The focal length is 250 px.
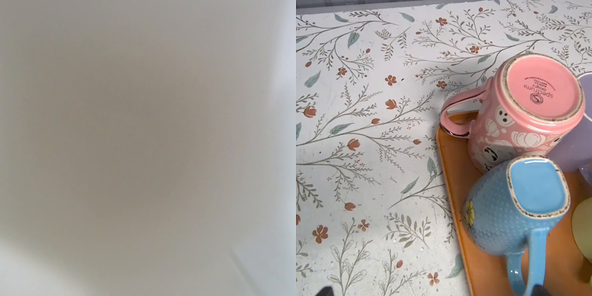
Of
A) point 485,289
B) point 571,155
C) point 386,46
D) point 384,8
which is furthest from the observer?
point 384,8

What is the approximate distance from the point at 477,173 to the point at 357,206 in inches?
5.85

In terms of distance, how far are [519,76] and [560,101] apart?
0.042 m

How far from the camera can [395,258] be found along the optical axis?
0.263m

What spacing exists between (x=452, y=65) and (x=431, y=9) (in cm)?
11.9

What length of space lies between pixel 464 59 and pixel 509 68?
178 millimetres

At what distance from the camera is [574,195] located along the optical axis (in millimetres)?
322

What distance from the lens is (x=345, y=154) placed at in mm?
305

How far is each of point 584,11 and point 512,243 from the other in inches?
18.38

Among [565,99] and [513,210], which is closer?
[513,210]

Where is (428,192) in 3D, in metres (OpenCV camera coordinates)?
(-0.020, 0.050, 0.300)

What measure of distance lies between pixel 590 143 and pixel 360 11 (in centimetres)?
38.6

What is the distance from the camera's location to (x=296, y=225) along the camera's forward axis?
0.861 feet

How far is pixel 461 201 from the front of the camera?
0.978 ft

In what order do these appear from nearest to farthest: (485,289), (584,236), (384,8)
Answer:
(485,289) < (584,236) < (384,8)

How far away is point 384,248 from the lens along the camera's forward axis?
0.265 meters

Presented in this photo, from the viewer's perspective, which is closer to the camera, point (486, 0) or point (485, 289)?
point (485, 289)

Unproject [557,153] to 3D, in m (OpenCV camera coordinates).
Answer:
(0.137, 0.006, 0.313)

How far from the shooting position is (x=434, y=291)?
0.255 m

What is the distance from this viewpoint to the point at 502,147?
0.838 feet

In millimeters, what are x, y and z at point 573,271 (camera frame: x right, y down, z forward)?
(142, 129, 282)

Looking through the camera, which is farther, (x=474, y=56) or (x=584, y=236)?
(x=474, y=56)

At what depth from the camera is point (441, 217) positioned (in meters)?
0.289
